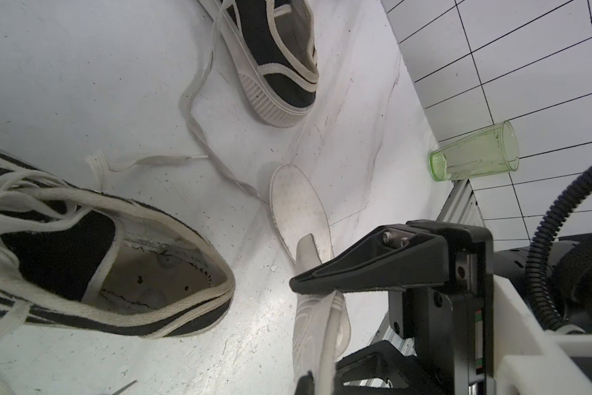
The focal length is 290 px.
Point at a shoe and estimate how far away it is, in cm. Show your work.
Pixel: (265, 25)
Edge pixels: (227, 45), (308, 5)
Size in the image = sqrt((308 - 227)^2 + (45 - 5)^2) = 90 px
Physical size: about 9.1 cm
Depth = focal length * physical size / size in the image = 290 * 9.1 / 90 = 29.3 cm
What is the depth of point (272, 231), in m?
0.337
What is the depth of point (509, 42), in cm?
53.1
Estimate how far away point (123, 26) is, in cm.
25.5
